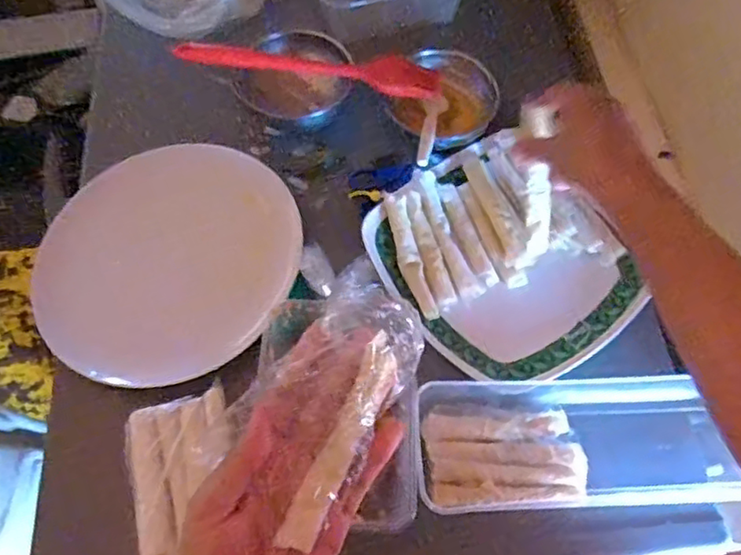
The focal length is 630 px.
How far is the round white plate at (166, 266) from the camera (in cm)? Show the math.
Edge pixels: (33, 266), (299, 265)
Real span ≈ 23.8 cm
Apparent span = √((299 − 33)² + (266 − 265)²) = 266 px
Depth = focal length × real span / apparent span = 630 × 23.8 / 266 = 56.4 cm
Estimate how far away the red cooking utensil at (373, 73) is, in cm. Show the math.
Edge pixels: (179, 45), (439, 88)
Real span ≈ 26.0 cm
Apparent span = √((439 − 179)² + (88 − 45)²) = 264 px
Depth = focal length × real span / apparent span = 630 × 26.0 / 264 = 62.0 cm
